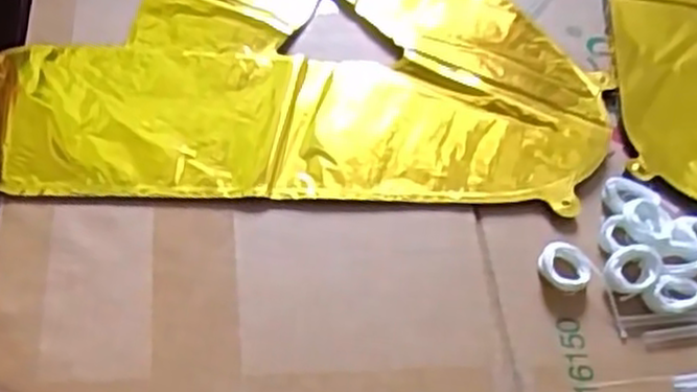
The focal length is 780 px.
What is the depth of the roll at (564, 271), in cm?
39.5
